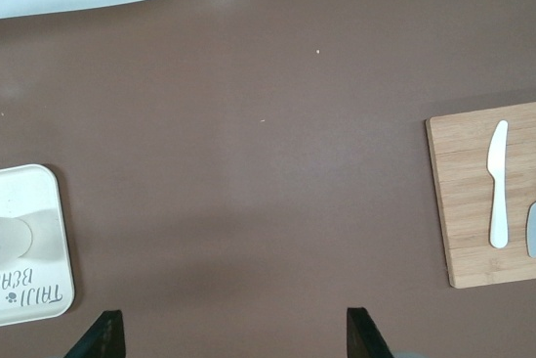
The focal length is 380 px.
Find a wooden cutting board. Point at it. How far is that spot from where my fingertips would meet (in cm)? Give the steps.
Where the fingertips would meet: at (235, 315), depth ≈ 16.4 cm
Wooden cutting board: at (460, 137), depth ≈ 51.7 cm
Ahead = object depth - fingertip depth = 51.7 - 16.4 = 35.3 cm
Right of the fingertips ≈ 28.6 cm
Down from the fingertips ≈ -11.5 cm
Straight-line distance = sqrt(ahead^2 + right^2 + down^2) = sqrt(35.3^2 + 28.6^2 + (-11.5)^2) = 46.9 cm
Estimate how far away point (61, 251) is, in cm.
54.3
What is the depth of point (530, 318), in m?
0.52
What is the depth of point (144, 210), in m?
0.54
